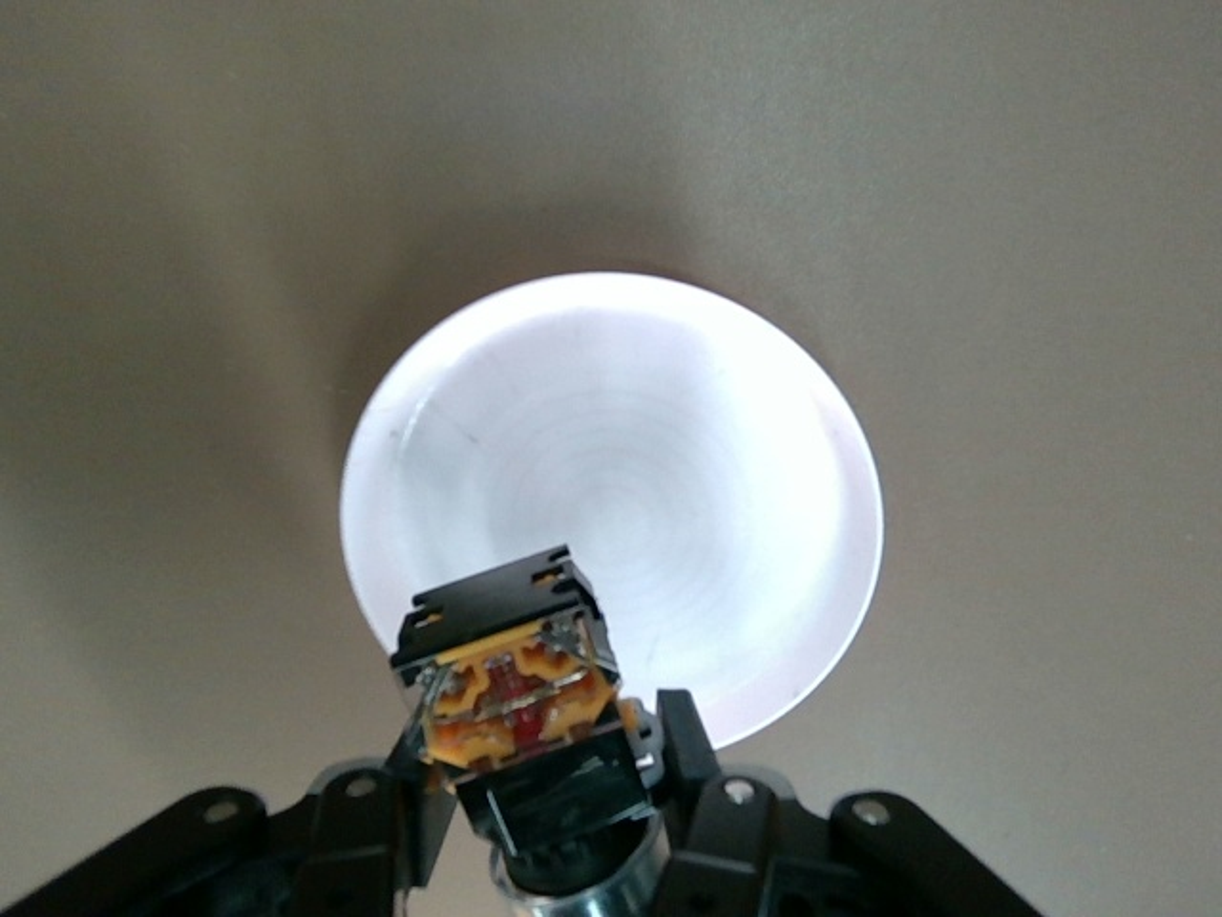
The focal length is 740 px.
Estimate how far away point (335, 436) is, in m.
0.264
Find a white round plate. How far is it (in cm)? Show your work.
Position in the image: (625, 419)
Edge pixels: (363, 416), (878, 566)
Apparent size = sqrt((878 - 363)^2 + (566 - 416)^2) = 536 px
Real size ≈ 17.9 cm
Depth = focal length * real size / apparent size = 740 * 17.9 / 536 = 24.7 cm
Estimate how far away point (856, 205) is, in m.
0.227
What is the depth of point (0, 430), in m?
0.271
